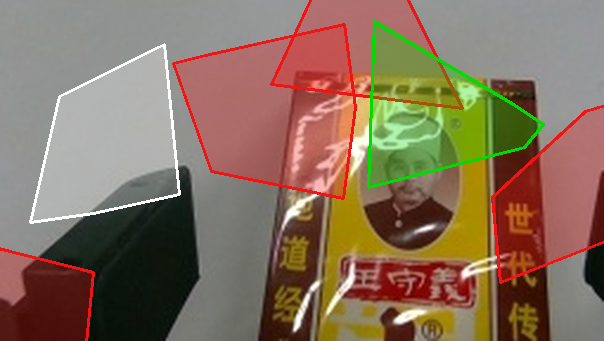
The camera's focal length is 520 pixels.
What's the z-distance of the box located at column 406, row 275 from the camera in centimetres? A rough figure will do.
11 centimetres
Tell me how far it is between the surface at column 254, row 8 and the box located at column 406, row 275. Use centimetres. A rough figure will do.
10 centimetres
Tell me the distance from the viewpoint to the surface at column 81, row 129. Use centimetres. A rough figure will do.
16 centimetres
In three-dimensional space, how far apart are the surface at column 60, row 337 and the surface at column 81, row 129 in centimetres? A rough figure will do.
10 centimetres
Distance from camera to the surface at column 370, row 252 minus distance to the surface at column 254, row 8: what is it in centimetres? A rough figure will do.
-6 centimetres
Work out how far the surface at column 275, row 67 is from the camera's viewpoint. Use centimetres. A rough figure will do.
16 centimetres
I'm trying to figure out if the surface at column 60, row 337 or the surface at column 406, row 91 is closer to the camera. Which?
the surface at column 60, row 337
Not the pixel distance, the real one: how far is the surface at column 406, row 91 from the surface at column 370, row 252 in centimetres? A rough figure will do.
4 centimetres
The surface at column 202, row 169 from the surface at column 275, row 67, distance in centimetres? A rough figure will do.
4 centimetres
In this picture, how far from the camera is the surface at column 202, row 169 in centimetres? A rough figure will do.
15 centimetres
